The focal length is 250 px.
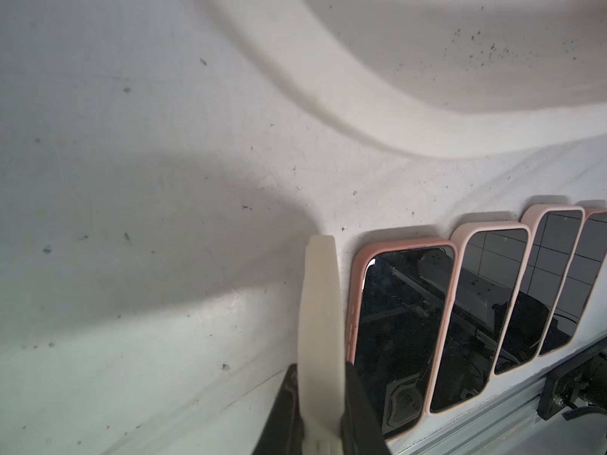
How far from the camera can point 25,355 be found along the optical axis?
0.320ft

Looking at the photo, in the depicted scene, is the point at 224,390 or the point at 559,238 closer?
the point at 224,390

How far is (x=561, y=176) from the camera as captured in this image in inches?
7.97

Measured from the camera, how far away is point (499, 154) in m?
0.165

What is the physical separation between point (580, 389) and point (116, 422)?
1.743 feet

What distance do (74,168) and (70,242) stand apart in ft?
0.080

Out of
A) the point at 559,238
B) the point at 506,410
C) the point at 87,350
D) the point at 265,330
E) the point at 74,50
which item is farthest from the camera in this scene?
the point at 506,410

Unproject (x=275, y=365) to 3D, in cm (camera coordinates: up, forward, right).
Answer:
(-7.3, 14.4, -1.6)

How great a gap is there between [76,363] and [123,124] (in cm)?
9.1

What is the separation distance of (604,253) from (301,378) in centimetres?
34.3

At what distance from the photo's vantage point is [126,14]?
8.1cm

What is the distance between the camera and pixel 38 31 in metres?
0.076

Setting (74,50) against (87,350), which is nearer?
(74,50)

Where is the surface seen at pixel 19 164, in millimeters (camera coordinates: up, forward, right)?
(18, 82, -88)

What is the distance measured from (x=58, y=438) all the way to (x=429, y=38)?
0.773ft

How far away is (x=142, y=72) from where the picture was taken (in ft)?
0.282

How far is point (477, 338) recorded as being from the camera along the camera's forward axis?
0.197 metres

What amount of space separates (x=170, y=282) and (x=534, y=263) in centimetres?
26.0

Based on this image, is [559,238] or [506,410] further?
[506,410]

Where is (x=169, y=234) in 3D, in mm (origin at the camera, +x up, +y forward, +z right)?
(-3, 104, -54)

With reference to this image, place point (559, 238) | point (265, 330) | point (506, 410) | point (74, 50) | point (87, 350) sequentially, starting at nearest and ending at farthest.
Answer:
1. point (74, 50)
2. point (87, 350)
3. point (265, 330)
4. point (559, 238)
5. point (506, 410)

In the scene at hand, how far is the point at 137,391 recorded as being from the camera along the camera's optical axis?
11.8 centimetres

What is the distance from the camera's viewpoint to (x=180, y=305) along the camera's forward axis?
0.374 feet
